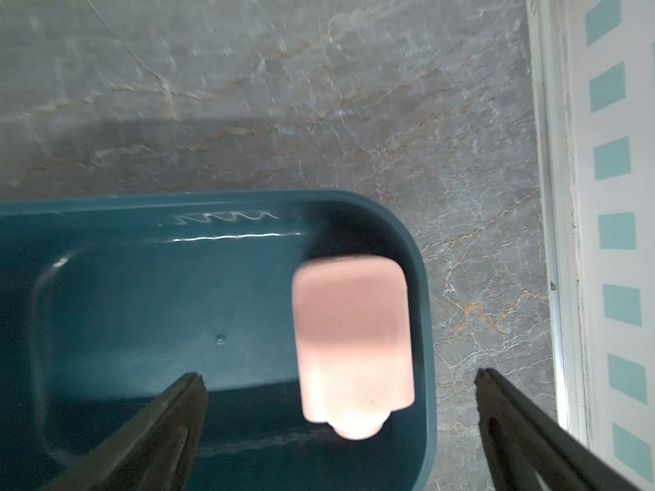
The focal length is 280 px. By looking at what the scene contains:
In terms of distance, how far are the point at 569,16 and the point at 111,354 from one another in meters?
0.481

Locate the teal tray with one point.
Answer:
(204,203)

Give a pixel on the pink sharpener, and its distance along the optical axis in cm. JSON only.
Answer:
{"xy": [352, 344], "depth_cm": 12.3}

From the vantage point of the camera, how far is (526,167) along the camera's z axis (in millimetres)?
216

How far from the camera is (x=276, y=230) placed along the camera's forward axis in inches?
7.78

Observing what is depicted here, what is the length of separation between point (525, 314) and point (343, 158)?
18.5 centimetres

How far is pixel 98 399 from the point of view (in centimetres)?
18.8

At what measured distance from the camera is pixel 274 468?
17.7 cm

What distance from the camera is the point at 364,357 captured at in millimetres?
123

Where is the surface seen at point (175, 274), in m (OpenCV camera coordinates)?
(-0.103, 0.018, 0.192)

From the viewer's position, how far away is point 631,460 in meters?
0.236

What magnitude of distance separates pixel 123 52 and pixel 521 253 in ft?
1.067

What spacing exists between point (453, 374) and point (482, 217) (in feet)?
0.382

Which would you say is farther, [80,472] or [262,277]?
[262,277]

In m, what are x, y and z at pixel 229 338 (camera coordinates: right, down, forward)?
(-0.068, 0.060, 0.195)

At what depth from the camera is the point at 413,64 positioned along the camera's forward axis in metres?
0.209

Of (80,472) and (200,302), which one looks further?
(200,302)

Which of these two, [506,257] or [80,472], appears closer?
[80,472]

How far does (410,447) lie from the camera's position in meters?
0.148
